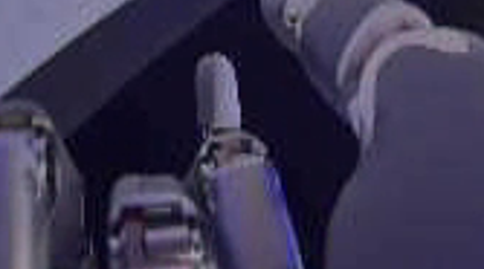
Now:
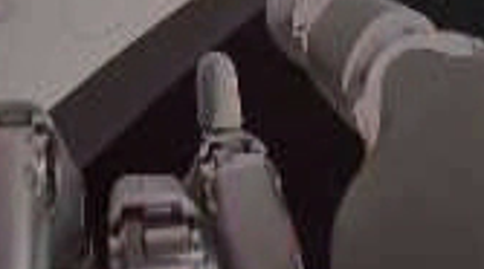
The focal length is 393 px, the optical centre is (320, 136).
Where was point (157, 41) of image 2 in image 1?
[125, 23]
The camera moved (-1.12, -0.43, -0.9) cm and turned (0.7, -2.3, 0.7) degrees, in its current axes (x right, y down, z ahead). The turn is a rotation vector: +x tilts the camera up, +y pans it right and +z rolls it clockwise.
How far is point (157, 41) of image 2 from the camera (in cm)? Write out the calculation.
Match in image 1: (125, 23)
Lens distortion: too large to triangulate
Depth ≈ 28.8 cm
